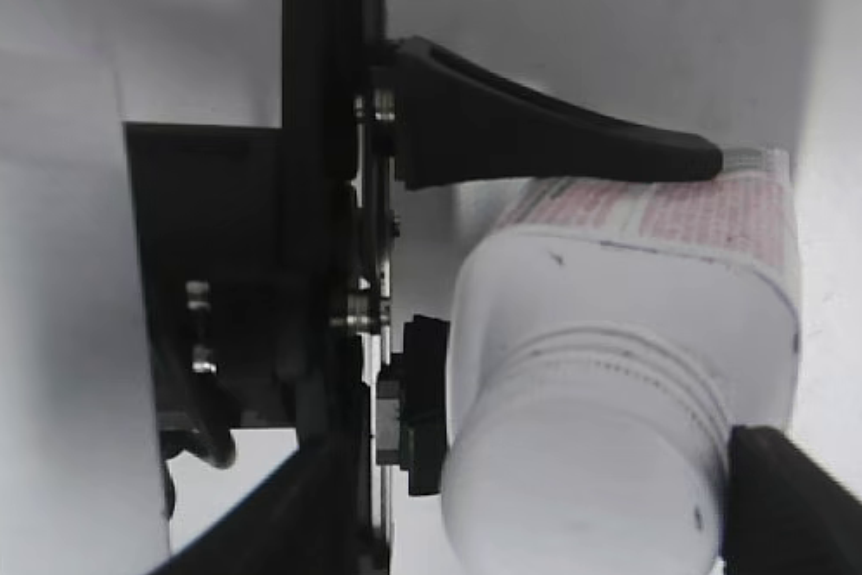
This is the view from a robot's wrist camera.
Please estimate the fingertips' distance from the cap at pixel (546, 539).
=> The cap at pixel (546, 539) is located 0.7 cm from the end effector's fingertips.
